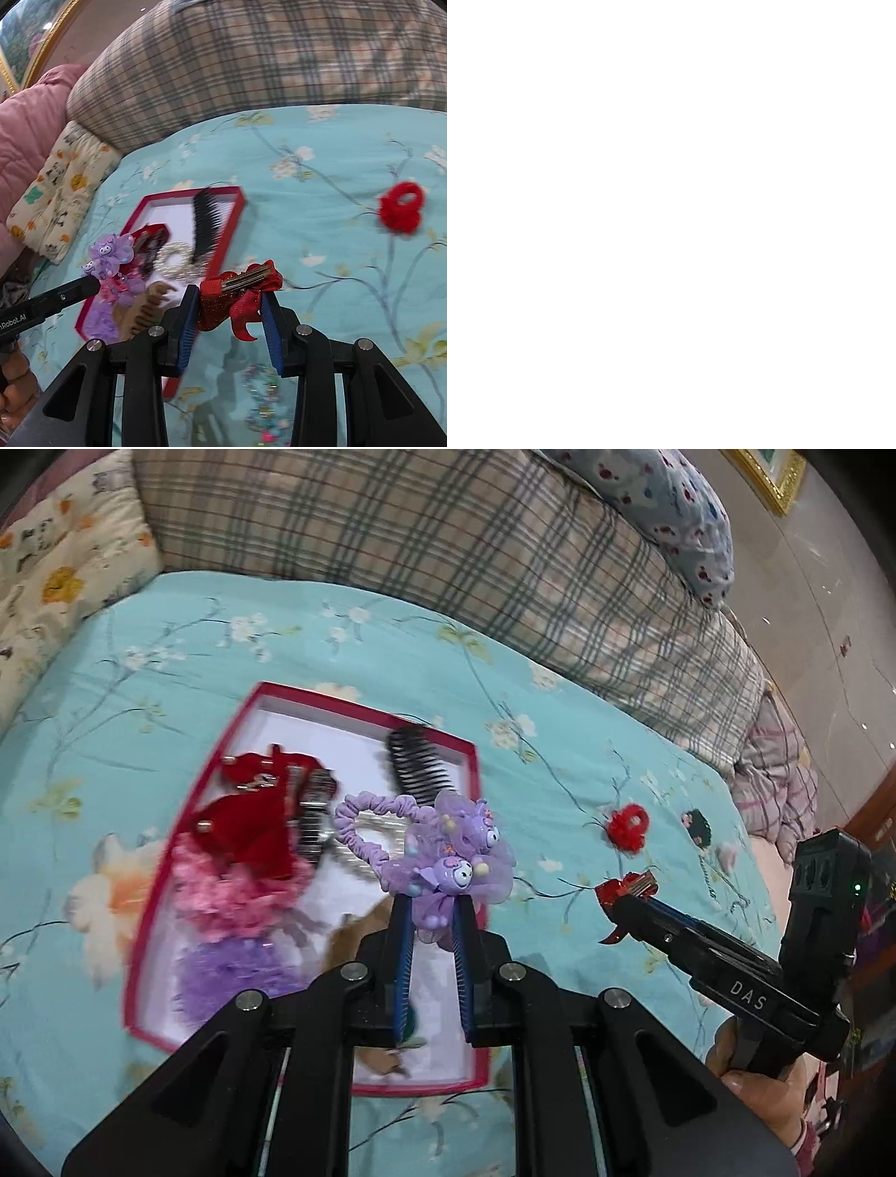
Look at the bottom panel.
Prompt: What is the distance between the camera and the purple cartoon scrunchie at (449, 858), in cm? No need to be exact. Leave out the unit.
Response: 13

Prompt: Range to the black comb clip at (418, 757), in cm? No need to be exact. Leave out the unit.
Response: 30

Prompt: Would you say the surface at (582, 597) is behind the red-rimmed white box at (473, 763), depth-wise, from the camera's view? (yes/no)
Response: Yes.

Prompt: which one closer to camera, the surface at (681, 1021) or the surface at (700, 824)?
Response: surface at (681, 1021)

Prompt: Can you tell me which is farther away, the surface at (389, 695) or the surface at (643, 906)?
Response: surface at (389, 695)

